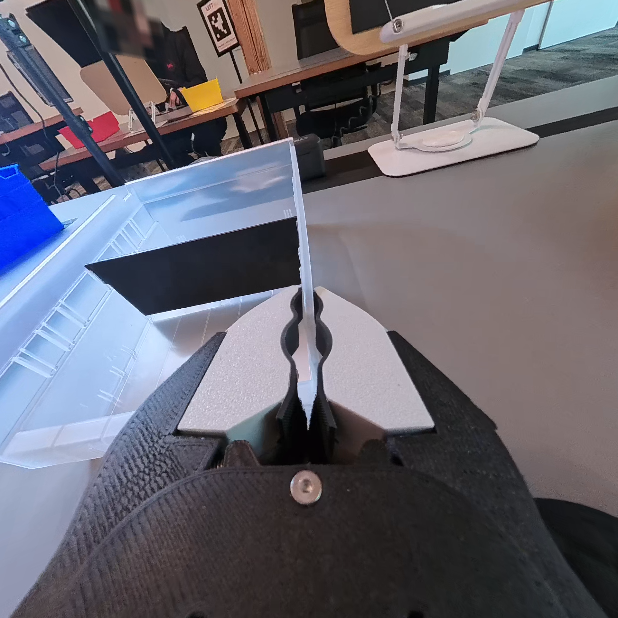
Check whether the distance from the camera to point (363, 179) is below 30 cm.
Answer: no
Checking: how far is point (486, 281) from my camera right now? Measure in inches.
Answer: 9.0
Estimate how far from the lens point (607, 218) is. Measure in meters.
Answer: 0.248
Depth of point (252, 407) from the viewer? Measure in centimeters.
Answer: 6.9
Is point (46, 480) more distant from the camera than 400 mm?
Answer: no
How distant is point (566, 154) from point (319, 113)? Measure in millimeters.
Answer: 1774
